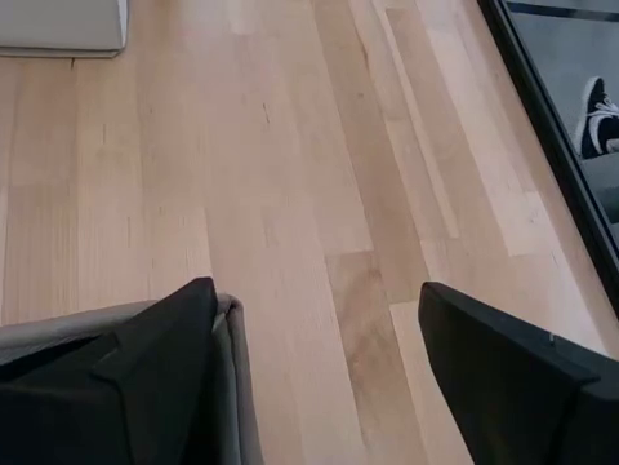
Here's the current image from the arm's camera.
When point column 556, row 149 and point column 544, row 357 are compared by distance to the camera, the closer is point column 544, row 357.
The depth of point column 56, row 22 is 312 mm.
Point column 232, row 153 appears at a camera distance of 362 mm.
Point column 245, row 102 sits 387 mm from the camera.
